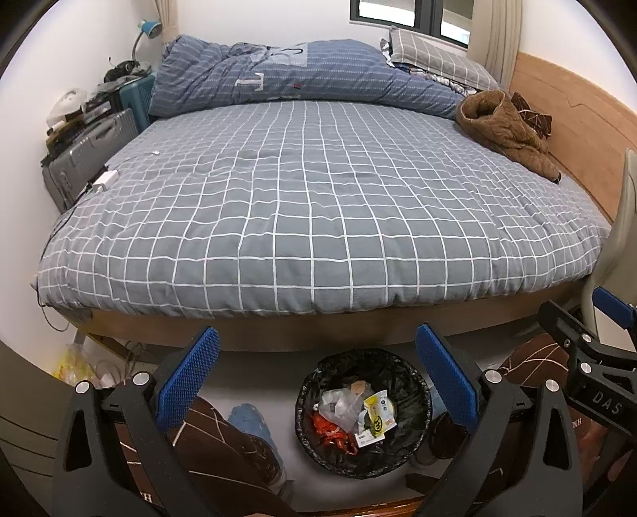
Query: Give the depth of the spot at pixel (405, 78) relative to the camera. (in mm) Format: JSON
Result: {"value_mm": 812}
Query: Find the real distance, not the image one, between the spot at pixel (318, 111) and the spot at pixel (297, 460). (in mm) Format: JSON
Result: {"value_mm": 1145}
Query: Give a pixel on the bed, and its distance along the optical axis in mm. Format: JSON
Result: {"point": [319, 207], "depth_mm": 376}
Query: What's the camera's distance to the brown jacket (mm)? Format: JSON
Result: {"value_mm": 590}
